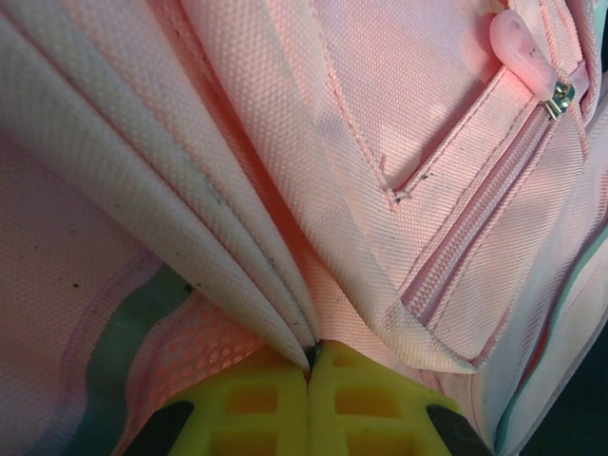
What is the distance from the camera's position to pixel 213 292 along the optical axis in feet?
0.232

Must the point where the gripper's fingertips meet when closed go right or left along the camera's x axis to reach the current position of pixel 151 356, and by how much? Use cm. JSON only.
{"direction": "left", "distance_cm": 3.6}

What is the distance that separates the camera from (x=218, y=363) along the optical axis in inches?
3.28

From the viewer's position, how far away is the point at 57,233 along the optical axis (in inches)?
2.99

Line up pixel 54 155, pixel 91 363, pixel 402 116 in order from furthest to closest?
pixel 402 116
pixel 91 363
pixel 54 155

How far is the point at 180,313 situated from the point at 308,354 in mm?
31

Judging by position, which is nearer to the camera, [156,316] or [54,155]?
[54,155]

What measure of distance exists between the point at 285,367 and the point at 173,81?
0.058 meters

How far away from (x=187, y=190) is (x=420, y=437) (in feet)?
0.180

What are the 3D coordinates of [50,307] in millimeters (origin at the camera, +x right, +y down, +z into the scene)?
(-53, 17, 76)

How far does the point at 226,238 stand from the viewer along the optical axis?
0.233ft

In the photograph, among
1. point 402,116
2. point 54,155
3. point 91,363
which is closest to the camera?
point 54,155

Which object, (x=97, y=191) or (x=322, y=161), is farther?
(x=322, y=161)

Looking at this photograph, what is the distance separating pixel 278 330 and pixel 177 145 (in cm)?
4.1

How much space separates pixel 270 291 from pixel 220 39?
49mm

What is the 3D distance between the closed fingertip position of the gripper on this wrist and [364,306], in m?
0.020

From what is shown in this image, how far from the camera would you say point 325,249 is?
8.7 centimetres

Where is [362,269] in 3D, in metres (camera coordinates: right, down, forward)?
(0.014, 0.010, 0.090)

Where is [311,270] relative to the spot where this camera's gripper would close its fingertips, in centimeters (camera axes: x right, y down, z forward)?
(0.1, -2.3, 0.1)

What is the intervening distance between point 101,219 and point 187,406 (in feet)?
0.140

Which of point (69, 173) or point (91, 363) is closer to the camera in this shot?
point (69, 173)

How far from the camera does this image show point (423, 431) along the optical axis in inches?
2.18

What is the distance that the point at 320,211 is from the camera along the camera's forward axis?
8.4cm

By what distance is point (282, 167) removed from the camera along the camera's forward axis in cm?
7.8

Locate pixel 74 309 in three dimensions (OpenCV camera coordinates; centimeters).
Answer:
(-4.9, 1.7, 7.8)

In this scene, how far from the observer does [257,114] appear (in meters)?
0.073
